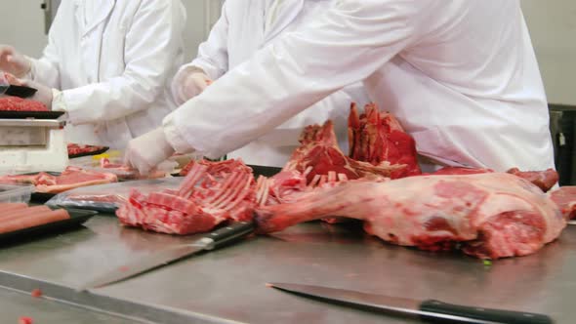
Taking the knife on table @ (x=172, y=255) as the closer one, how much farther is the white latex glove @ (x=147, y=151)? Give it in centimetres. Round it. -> The gap is 61 cm.
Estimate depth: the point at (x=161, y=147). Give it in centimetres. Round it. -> Roughly 184 cm.
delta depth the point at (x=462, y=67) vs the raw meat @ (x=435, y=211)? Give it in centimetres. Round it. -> Close to 55 cm.
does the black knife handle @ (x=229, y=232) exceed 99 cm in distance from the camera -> Yes
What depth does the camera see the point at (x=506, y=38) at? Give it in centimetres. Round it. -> The camera is 182 cm from the point at (x=506, y=38).
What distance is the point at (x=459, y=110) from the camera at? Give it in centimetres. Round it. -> Estimated at 183 cm.
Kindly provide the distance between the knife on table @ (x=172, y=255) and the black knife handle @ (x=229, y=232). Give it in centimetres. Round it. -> approx 12 cm
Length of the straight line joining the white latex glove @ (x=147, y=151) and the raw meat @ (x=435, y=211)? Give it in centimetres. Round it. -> ~77 cm
